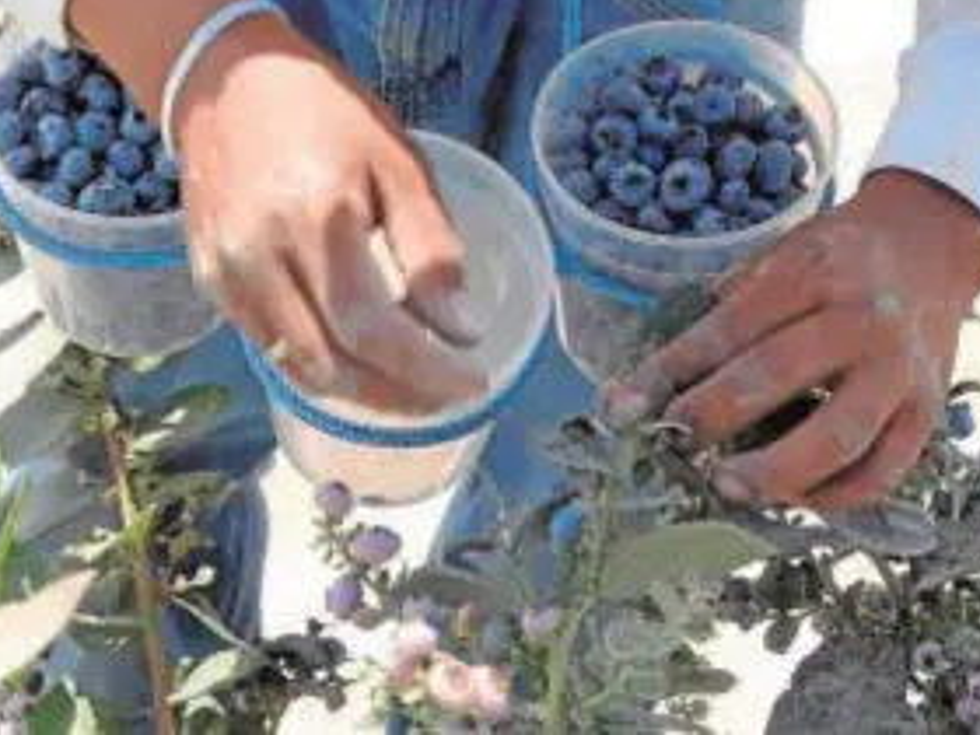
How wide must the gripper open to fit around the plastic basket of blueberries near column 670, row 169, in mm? 123 mm
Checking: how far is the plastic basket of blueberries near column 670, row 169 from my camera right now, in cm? 179.3 cm
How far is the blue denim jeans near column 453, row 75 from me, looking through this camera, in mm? 1962 mm
